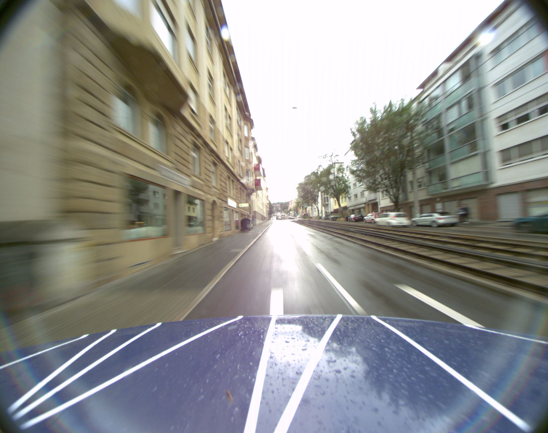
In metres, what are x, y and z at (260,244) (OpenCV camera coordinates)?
(-0.89, 1.61, 12.15)

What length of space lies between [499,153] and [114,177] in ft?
85.4

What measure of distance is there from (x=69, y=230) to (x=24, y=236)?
0.62 metres

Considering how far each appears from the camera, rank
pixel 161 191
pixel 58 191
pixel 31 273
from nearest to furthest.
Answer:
pixel 31 273, pixel 58 191, pixel 161 191

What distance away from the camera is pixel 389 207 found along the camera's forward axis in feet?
107

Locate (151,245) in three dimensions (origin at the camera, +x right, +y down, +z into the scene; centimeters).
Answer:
(-412, 90, 644)

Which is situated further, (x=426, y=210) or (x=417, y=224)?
(x=426, y=210)

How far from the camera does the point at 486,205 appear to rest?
17320mm

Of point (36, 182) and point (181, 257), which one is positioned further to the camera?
point (181, 257)

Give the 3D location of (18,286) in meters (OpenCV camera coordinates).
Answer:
(-4.43, 1.17, 3.32)

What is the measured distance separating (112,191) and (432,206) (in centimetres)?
2994

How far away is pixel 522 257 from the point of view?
20.4 feet

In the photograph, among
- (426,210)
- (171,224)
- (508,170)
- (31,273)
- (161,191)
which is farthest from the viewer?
(426,210)

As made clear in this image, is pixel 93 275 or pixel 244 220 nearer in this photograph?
pixel 93 275

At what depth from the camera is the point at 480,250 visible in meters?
7.56

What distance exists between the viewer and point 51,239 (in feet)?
12.0

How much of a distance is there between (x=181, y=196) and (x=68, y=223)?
4.67 metres

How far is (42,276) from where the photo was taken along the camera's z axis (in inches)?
132

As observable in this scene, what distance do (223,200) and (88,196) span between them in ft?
35.9

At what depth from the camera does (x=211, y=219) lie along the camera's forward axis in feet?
39.8

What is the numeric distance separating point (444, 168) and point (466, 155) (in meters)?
3.78

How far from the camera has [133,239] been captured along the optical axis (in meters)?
5.74

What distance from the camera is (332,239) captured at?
44.8ft
